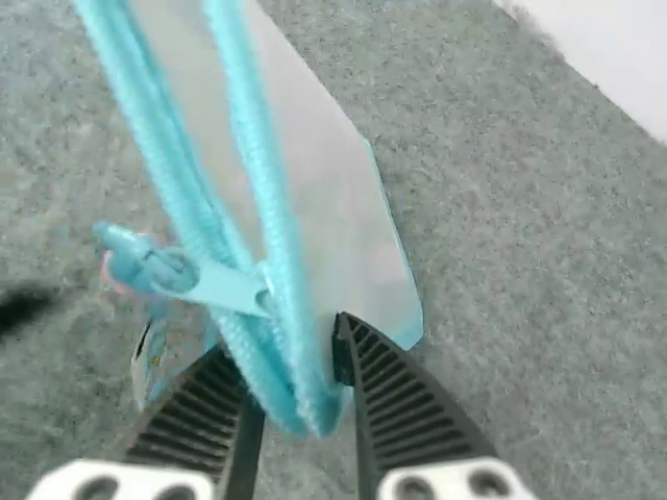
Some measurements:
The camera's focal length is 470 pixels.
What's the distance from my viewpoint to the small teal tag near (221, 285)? It's roughly 91 millimetres from the lens.
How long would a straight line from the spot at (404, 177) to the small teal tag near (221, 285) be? About 240 millimetres.
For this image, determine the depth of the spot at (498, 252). Around 311 millimetres.
